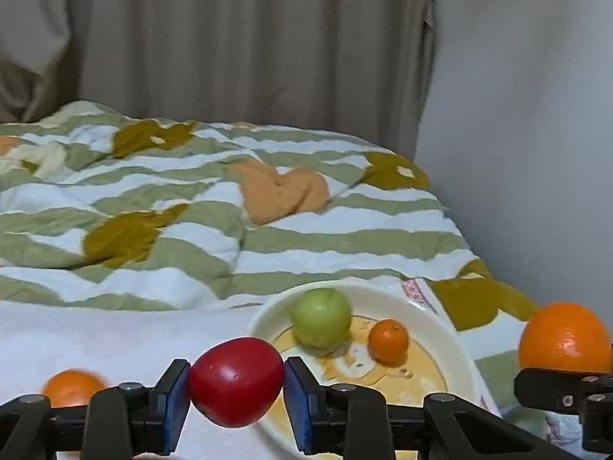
The actual distance between the cream round plate at (437, 365) and the small red cherry tomato at (236, 379) is close to thirty centimetres.
The small red cherry tomato is approximately three centimetres in width.
The cream round plate appears at a camera distance of thirty-seven centimetres.
